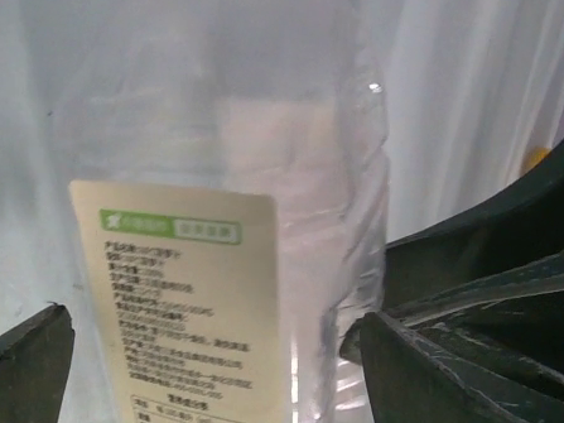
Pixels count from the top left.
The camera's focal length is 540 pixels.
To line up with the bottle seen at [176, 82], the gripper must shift left.
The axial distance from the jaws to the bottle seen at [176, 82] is 8 cm.
